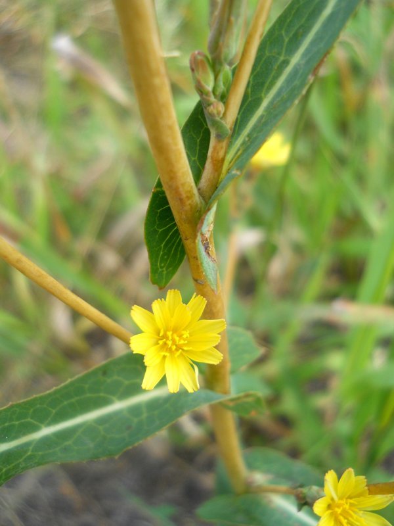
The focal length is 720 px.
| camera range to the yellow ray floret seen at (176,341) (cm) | 10.1 |
